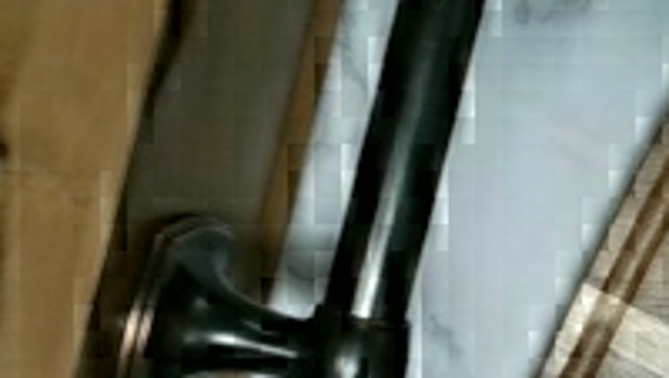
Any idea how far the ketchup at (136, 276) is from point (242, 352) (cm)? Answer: Not in frame
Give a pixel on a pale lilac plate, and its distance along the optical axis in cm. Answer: Not in this picture
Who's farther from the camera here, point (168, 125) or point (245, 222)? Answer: Point (245, 222)
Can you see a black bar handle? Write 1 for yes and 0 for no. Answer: 1
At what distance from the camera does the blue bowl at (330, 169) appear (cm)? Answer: Not in view
